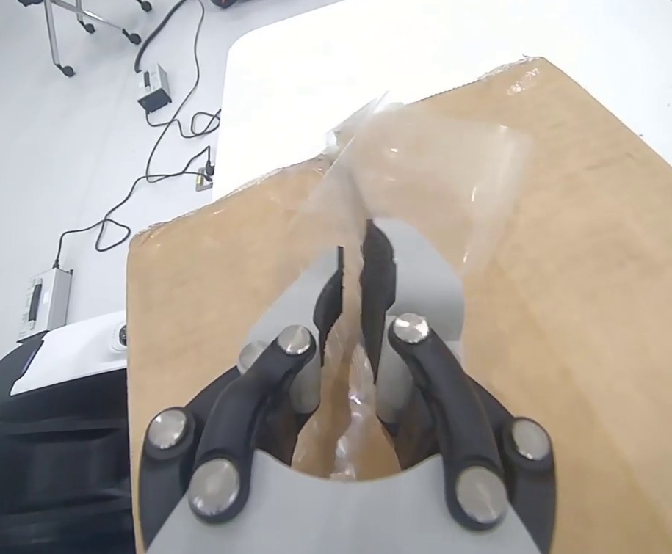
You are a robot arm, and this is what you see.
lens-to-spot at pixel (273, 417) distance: 0.077 meters
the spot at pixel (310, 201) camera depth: 0.161 meters
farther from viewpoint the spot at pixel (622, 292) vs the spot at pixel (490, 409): the spot at pixel (622, 292)
